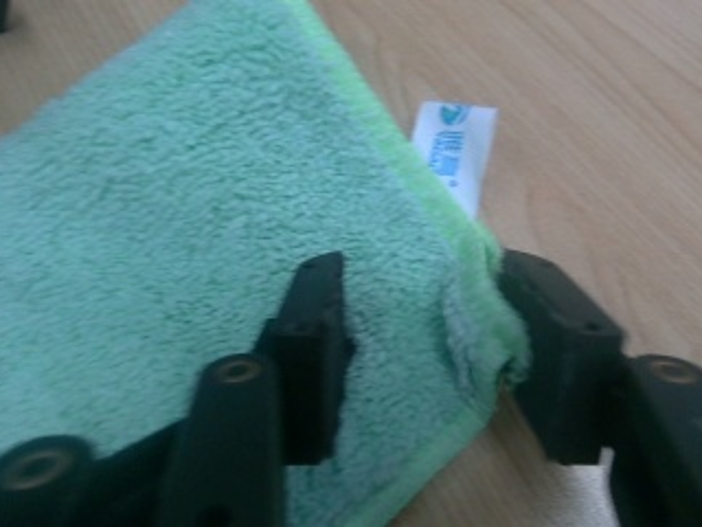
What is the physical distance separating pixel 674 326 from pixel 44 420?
133mm

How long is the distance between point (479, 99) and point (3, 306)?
12.3 centimetres

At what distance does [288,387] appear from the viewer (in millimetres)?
72

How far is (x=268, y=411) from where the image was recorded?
2.43 inches

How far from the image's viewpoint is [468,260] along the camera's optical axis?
92mm

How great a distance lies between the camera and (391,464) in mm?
82

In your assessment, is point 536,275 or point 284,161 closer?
point 536,275

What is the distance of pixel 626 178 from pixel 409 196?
6.2 cm

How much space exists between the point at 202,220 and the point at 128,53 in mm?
66

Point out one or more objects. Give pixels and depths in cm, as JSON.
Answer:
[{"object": "white label", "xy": [455, 150], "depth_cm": 12.6}, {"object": "towel", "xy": [137, 220], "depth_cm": 10.8}]

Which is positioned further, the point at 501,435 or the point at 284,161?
the point at 284,161

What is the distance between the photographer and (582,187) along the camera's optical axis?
11.9cm

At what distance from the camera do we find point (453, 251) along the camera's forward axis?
0.094 meters

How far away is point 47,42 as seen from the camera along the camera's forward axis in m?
0.154

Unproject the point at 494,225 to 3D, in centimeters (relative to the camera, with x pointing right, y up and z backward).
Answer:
(3.6, 1.0, -11.8)

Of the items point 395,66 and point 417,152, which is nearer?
point 417,152

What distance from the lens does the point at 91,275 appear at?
10.2cm

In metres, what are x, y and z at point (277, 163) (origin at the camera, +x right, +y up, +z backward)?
(-0.017, 0.023, -0.111)
